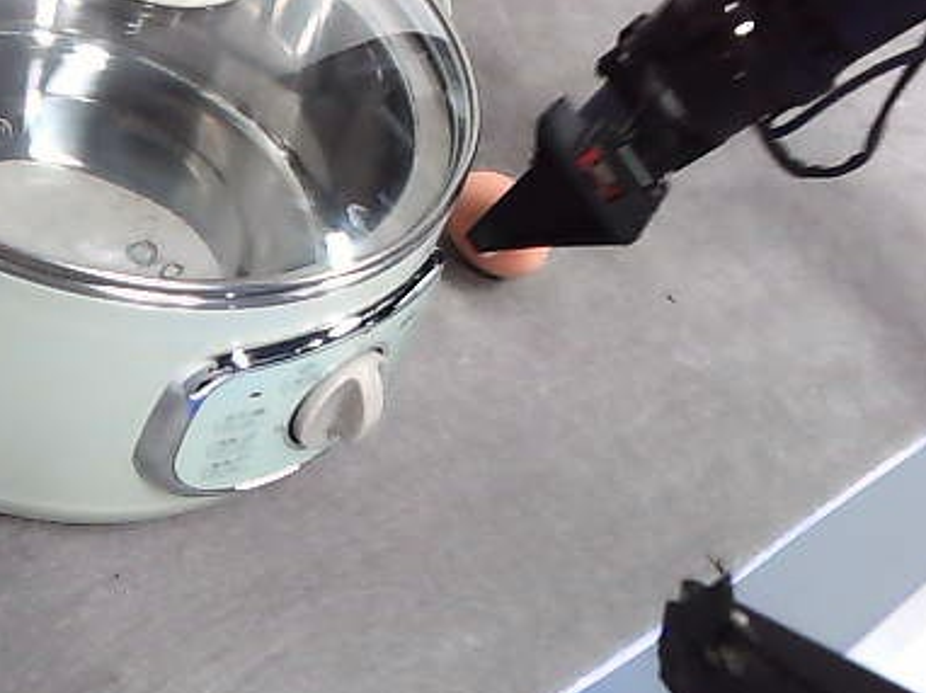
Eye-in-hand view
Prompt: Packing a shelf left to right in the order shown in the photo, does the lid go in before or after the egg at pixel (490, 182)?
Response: before

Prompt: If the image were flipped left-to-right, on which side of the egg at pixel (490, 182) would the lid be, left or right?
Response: right

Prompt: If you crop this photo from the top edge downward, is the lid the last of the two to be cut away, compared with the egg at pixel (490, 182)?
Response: no

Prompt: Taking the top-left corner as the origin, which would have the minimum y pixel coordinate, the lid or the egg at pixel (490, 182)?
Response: the lid

